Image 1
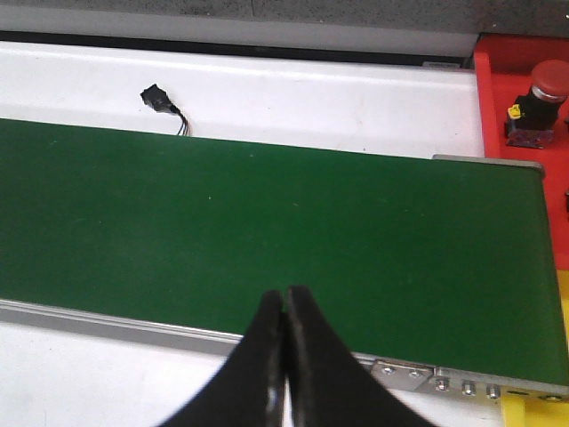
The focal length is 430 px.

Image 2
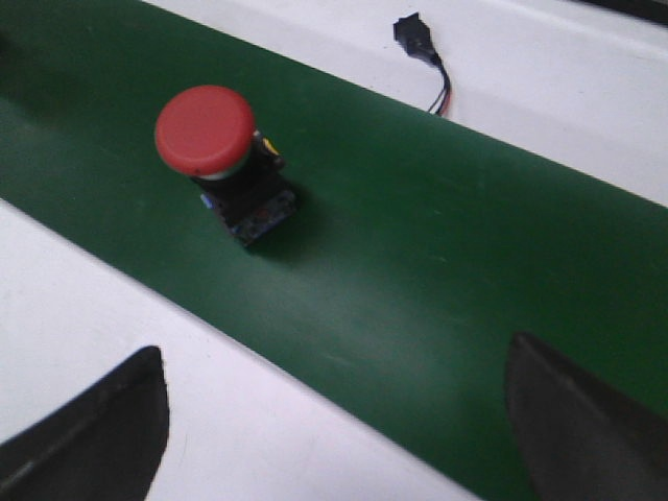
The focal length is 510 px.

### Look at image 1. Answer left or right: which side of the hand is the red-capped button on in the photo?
Right

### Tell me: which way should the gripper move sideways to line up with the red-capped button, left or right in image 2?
Left

